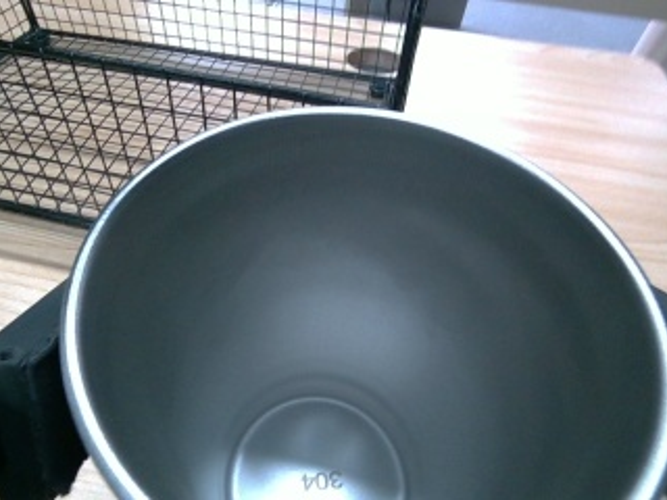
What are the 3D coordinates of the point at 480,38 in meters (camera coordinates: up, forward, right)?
(0.203, 0.443, 0.140)

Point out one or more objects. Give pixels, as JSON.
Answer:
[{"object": "upright steel cup", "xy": [374, 313]}]

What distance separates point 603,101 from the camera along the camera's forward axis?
14.88 inches

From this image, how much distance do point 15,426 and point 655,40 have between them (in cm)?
227.3

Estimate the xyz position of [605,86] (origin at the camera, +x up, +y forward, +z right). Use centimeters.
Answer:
(13.8, 39.4, 22.8)

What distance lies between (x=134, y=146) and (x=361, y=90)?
0.17 metres

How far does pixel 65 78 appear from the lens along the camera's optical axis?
34.3 cm

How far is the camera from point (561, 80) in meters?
0.40

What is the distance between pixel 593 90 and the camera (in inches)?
15.32

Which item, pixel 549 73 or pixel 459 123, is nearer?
pixel 459 123

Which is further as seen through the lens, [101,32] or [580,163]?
[101,32]

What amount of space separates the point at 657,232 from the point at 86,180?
0.34 metres

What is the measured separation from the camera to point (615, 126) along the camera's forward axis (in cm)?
35.4

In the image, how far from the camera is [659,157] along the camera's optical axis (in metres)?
0.33

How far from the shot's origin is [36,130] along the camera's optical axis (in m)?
0.29

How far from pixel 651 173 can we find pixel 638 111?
0.08 m

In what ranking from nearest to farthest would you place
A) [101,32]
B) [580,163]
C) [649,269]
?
[649,269]
[580,163]
[101,32]

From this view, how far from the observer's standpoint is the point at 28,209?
24.1 cm
